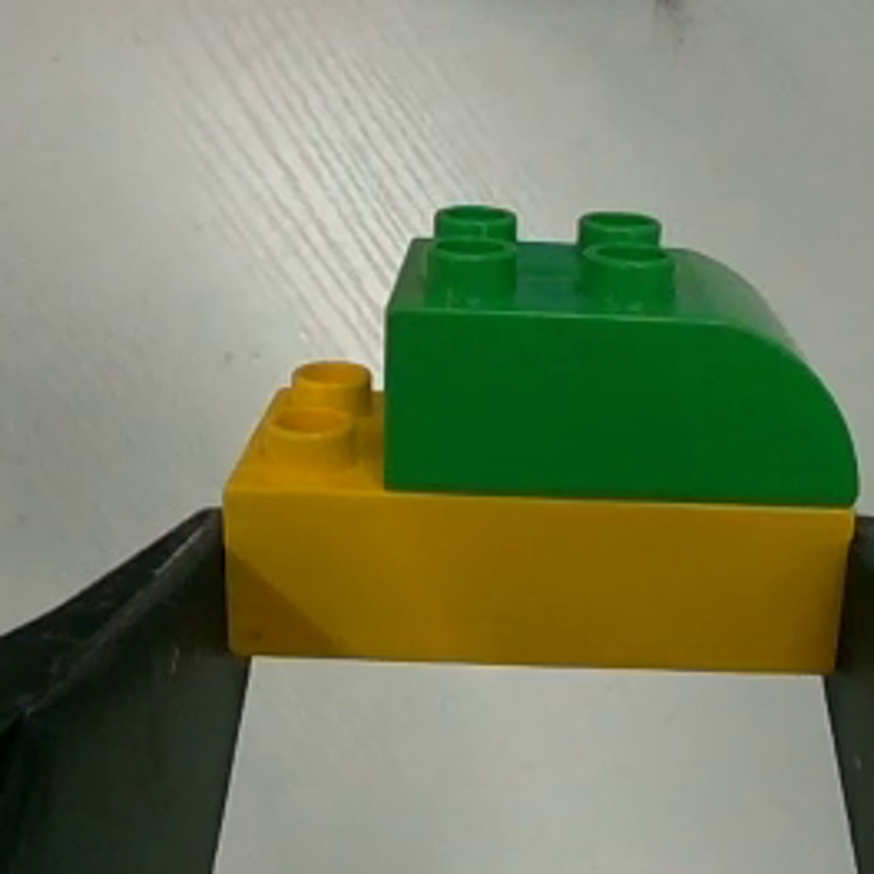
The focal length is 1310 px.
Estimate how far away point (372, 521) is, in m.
0.13
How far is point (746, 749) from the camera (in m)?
0.34
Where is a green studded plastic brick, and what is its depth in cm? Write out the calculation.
Pixel: (597, 365)
Endpoints: (389, 345), (806, 365)
Size in the image = sqrt((806 - 389)^2 + (365 - 345)^2) = 417 px
Real size ≈ 4.0 cm
Depth = focal length * real size / size in the image = 1310 * 4.0 / 417 = 12.6 cm
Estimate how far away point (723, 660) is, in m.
0.14
